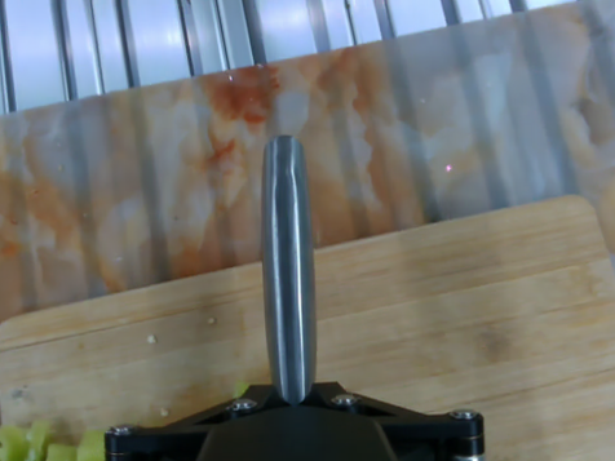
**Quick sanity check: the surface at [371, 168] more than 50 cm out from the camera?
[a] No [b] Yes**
a

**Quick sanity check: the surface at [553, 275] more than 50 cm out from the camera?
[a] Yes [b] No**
b

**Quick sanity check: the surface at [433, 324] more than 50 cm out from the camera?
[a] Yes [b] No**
b

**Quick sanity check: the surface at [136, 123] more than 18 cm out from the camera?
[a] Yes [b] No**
a

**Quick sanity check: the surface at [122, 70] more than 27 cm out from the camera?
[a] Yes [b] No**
a

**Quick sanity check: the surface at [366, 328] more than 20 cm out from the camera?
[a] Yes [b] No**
a

